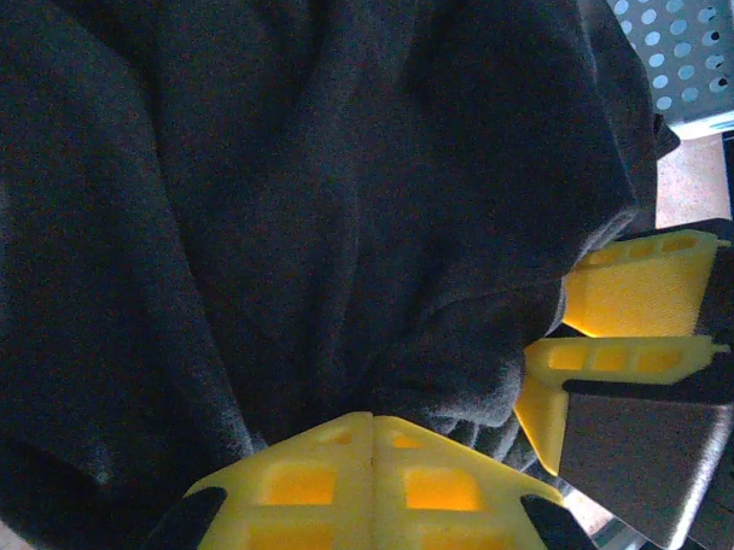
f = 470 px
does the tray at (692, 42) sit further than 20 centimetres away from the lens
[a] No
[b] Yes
b
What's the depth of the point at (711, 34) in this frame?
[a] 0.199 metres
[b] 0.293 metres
b
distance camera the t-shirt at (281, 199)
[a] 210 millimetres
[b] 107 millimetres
b
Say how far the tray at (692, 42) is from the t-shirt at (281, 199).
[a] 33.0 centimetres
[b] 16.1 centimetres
a
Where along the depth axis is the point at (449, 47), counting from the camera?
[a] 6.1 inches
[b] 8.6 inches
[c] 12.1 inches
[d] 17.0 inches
a
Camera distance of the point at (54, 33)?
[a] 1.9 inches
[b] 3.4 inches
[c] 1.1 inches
b
